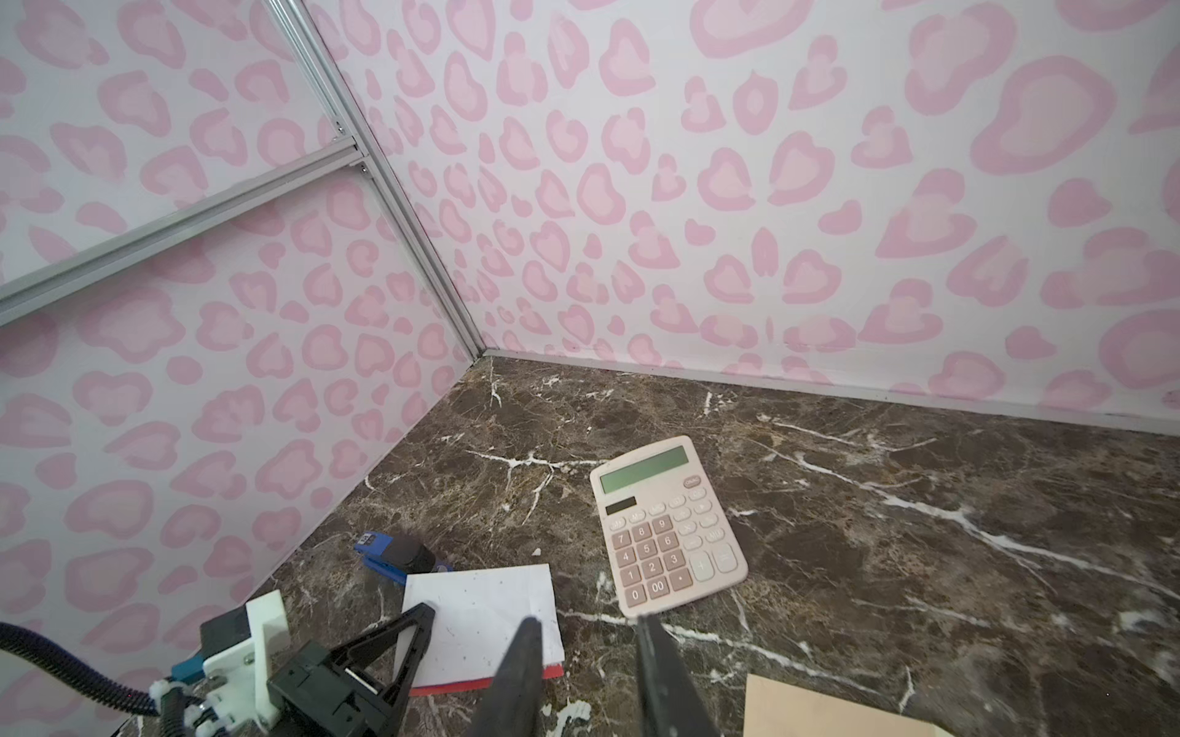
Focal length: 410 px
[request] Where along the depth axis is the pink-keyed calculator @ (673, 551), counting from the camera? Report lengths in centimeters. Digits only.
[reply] 38.7
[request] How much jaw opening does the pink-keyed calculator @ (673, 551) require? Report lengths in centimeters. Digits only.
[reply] 11.8
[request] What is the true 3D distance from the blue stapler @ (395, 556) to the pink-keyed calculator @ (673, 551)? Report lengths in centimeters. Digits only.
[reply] 29.5
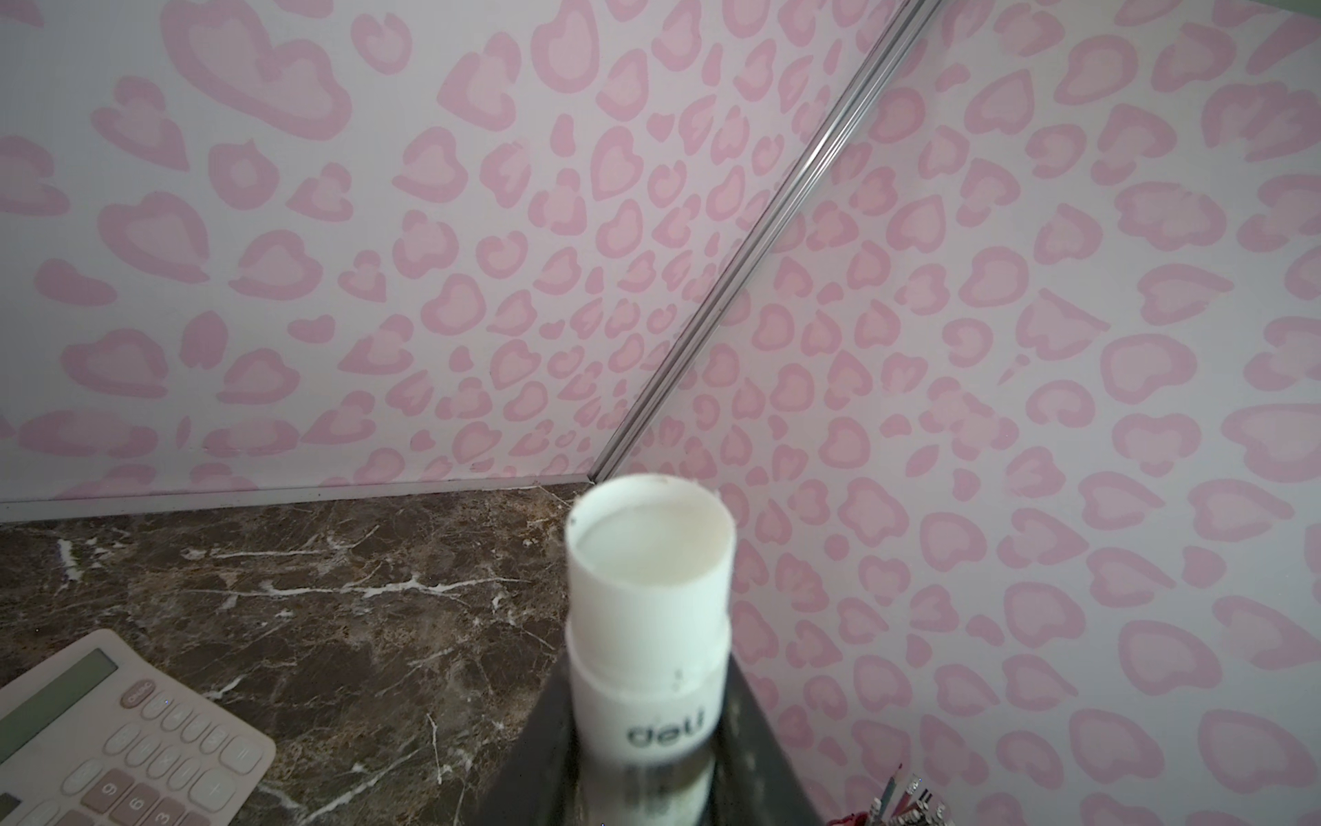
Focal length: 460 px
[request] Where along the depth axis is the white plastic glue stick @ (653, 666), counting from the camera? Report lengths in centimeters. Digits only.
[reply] 6.1
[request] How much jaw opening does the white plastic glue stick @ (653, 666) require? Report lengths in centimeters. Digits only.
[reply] 2.2
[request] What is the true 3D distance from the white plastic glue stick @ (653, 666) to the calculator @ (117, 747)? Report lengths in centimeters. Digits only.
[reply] 43.6
